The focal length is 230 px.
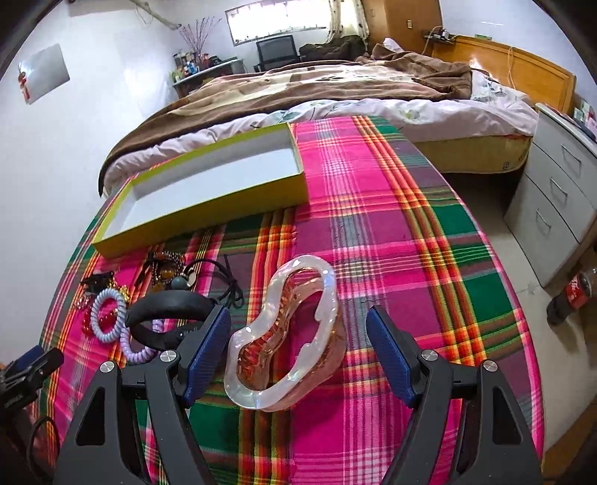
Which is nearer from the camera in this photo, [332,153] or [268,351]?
[268,351]

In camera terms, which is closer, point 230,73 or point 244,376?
point 244,376

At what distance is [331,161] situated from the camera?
26.0cm

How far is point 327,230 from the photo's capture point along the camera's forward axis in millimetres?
190

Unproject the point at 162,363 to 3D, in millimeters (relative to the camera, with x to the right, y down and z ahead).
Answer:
(-48, 41, 65)

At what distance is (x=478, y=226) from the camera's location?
16.0 cm

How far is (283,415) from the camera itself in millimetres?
105

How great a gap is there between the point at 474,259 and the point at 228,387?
0.189m

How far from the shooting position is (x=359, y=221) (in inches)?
7.48

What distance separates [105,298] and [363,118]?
0.450m

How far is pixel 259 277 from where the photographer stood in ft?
0.565

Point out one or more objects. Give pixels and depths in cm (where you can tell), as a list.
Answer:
- round table [429, 231]: 16.8 cm
- black band [168, 310]
- cola bottle [575, 295]
- bed [317, 90]

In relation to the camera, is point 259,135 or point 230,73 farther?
point 230,73

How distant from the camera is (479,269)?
136mm

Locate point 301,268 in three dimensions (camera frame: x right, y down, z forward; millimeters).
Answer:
(3, 11, 132)

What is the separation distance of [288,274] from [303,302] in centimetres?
3.2

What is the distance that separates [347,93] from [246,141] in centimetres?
60.6

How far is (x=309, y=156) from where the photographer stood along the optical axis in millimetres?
276
